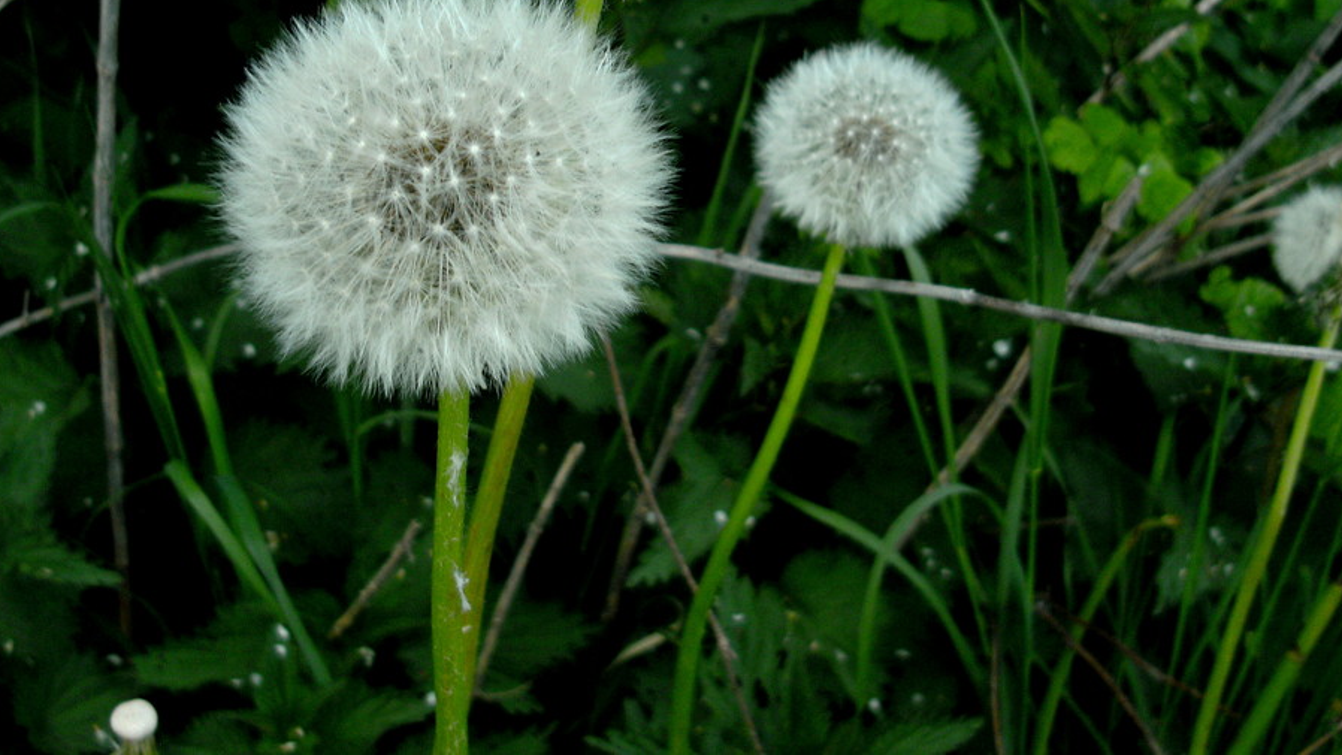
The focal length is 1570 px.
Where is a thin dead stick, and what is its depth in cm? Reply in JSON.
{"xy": [688, 404], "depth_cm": 28.0}
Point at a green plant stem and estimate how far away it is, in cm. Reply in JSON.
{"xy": [493, 500], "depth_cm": 19.1}
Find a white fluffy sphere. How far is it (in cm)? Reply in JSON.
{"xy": [441, 184], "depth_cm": 19.1}
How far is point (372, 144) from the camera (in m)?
0.193
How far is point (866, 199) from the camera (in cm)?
24.8
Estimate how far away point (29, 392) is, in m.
0.271
